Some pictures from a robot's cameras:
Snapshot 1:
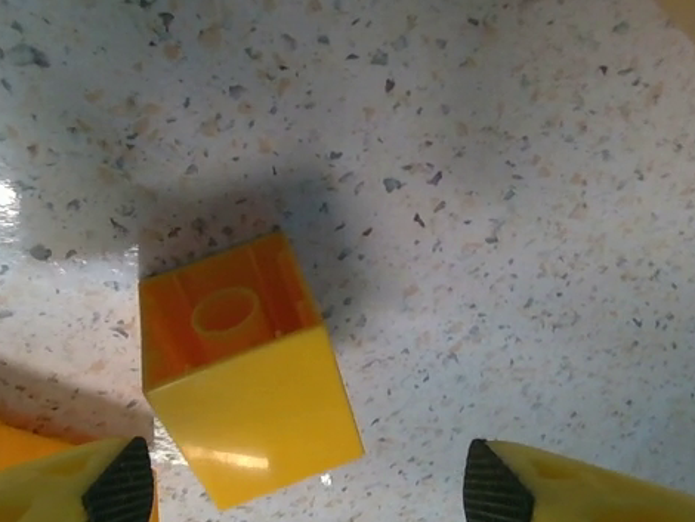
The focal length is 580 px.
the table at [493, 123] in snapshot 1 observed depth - 121 mm
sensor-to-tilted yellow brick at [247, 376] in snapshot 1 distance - 95 mm
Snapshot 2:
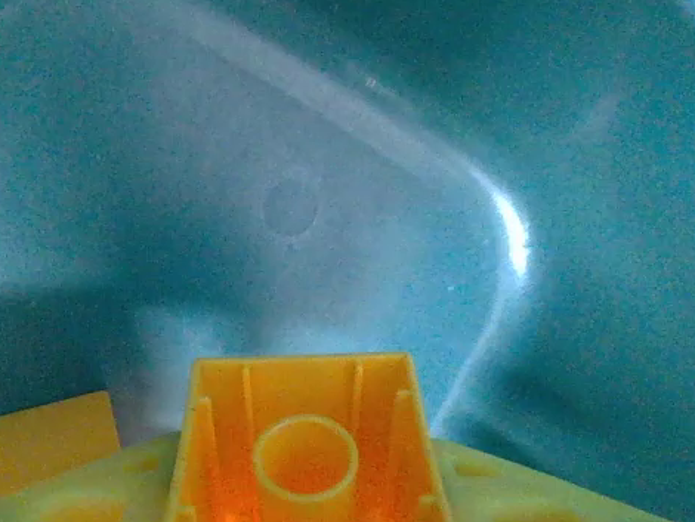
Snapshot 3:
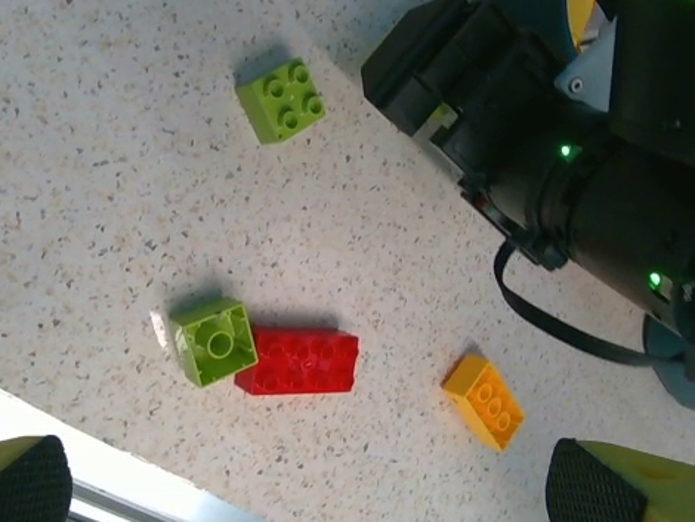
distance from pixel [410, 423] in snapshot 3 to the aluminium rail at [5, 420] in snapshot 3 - 239 mm
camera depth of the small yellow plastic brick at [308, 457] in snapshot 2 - 80 mm
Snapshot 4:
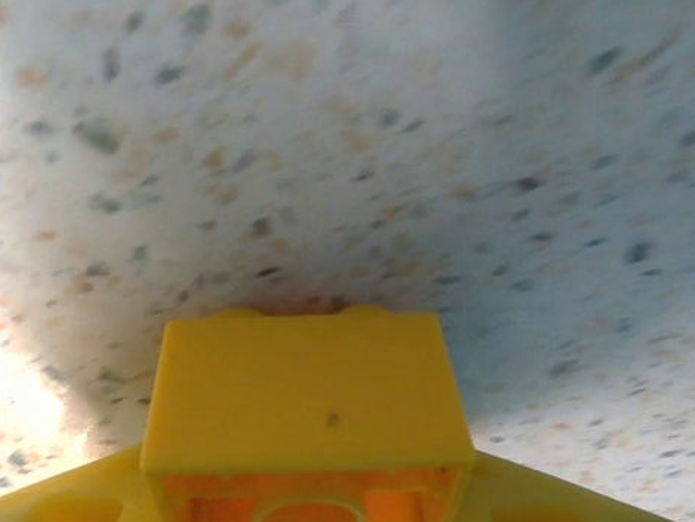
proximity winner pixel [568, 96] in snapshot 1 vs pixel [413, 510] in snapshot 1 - pixel [568, 96] in snapshot 1
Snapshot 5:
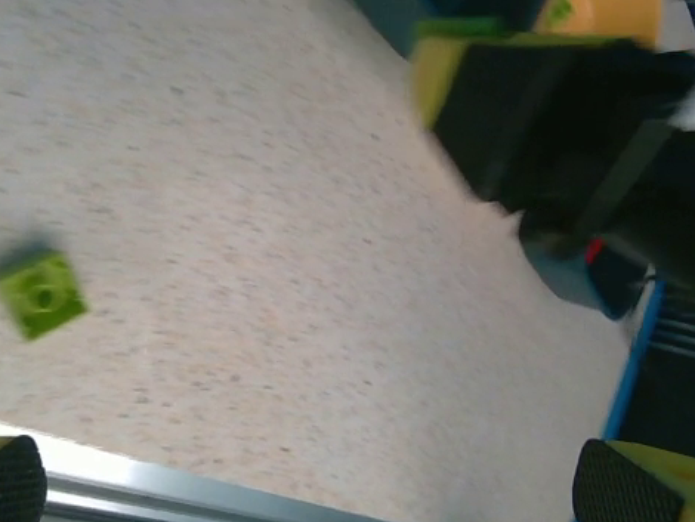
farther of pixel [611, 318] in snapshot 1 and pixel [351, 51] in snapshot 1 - pixel [611, 318] in snapshot 1
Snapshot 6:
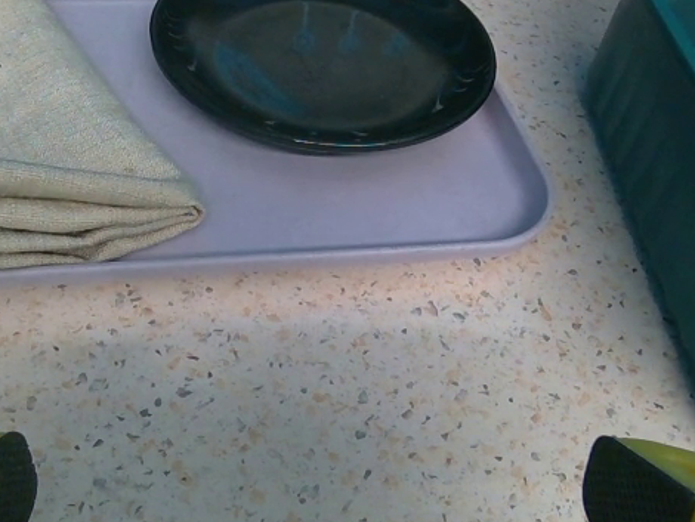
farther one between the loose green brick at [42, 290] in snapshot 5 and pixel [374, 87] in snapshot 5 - pixel [374, 87] in snapshot 5
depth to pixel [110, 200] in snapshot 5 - 286 mm
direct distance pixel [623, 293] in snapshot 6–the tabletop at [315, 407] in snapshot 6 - 123 mm
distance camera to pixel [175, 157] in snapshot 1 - 103 mm
